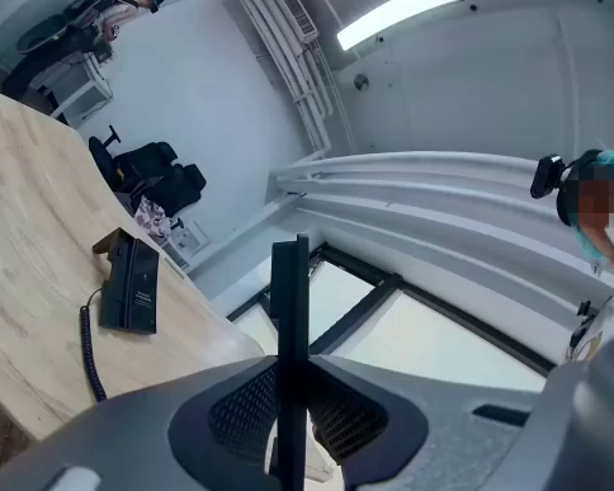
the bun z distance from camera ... no bun in this image
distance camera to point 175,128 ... 1.90 m
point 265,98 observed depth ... 2.40 m
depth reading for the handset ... 0.27 m
